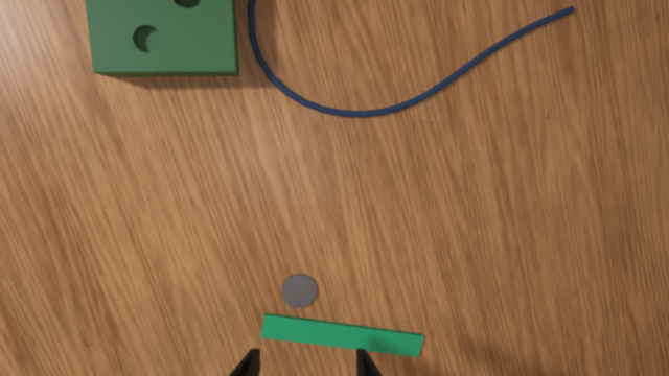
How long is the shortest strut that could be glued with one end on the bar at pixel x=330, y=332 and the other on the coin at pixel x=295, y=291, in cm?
0.6
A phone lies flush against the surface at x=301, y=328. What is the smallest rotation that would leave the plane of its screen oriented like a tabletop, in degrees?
0
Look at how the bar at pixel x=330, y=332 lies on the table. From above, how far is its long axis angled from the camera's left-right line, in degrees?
12
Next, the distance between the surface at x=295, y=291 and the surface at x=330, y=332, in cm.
3.4
